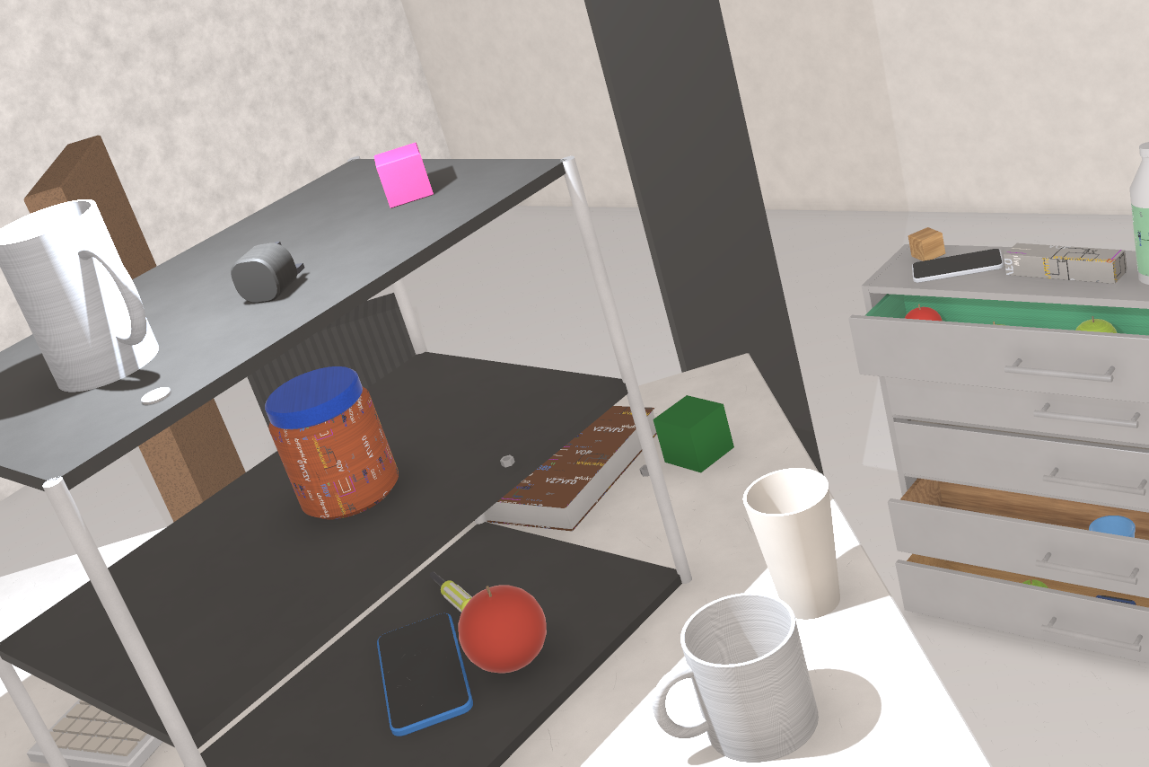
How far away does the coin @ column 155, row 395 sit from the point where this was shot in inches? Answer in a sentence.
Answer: The distance between the camera and the coin @ column 155, row 395 comes out to 35.1 inches.
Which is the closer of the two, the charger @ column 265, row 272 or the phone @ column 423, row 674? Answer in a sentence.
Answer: From the camera's viewpoint, the closer of the charger @ column 265, row 272 and the phone @ column 423, row 674 is the charger.
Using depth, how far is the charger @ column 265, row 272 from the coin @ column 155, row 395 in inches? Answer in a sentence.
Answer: Between the charger @ column 265, row 272 and the coin @ column 155, row 395, the distance is 5.4 inches.
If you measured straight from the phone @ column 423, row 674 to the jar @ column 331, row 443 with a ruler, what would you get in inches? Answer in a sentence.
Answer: Measured point to point, the phone @ column 423, row 674 and the jar @ column 331, row 443 are 10.5 inches apart.
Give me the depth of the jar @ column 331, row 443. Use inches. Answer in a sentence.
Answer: The range from the camera to the jar @ column 331, row 443 is 42.7 inches.
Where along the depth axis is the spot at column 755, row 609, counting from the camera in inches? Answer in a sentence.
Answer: Judging by eye, the spot at column 755, row 609 is 43.0 inches from the camera.
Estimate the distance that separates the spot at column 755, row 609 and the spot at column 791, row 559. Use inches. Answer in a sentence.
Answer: The estimated distance from the spot at column 791, row 559 to the spot at column 755, row 609 is 3.2 inches.
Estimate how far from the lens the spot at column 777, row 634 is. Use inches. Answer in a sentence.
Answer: The camera depth at the spot at column 777, row 634 is 43.1 inches.
